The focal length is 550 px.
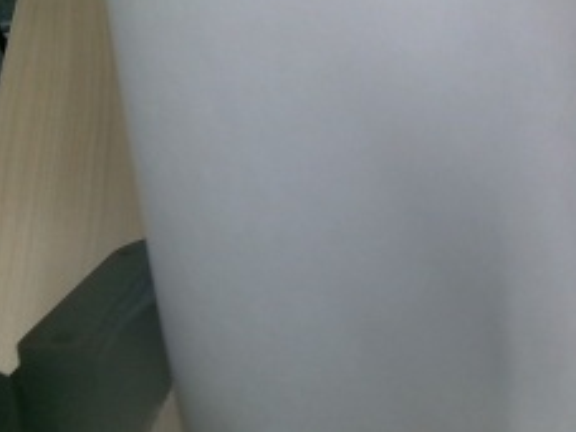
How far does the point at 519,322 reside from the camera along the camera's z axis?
61 millimetres

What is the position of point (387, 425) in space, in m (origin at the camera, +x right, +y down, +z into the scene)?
(0.011, 0.024, 0.061)

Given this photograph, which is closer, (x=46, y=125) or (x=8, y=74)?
(x=46, y=125)

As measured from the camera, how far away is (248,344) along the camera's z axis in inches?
2.57

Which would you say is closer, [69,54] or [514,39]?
[514,39]

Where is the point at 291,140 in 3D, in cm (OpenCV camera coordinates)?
(0.1, -0.8, 6.1)

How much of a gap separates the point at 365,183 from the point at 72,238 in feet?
0.72

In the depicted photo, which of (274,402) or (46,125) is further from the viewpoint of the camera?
(46,125)

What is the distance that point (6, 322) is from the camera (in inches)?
9.20

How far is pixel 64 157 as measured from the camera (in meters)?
0.28

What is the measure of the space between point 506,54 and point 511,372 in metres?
0.04

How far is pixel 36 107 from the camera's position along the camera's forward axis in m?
0.30

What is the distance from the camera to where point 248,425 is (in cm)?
6.6

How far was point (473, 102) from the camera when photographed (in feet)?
0.19

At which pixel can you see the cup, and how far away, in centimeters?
(377, 210), 6.0 centimeters

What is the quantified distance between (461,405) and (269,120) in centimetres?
3.9

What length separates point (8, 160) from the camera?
0.930 ft

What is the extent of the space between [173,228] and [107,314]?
16 mm
